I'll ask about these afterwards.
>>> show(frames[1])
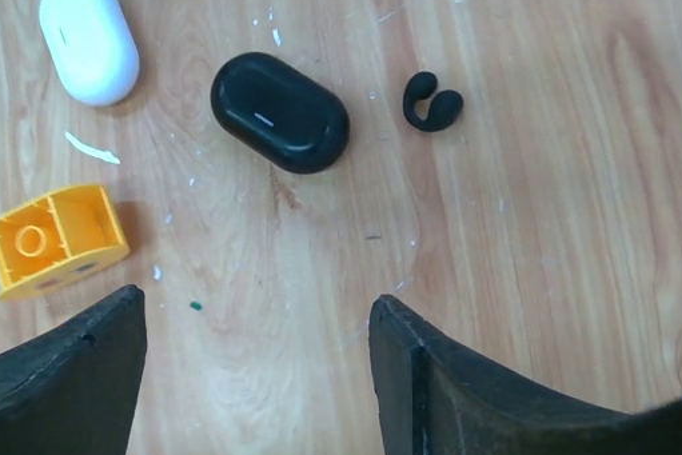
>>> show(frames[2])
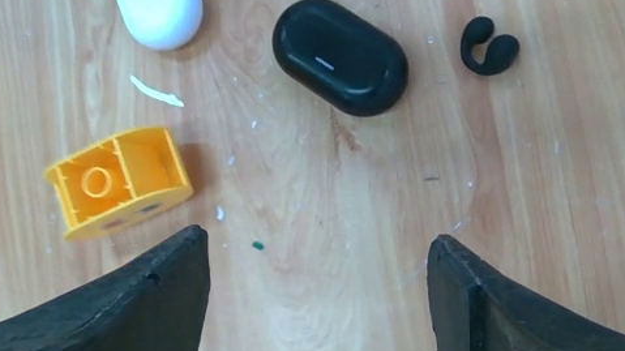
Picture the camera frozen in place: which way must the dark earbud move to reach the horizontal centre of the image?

left

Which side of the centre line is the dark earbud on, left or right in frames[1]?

right

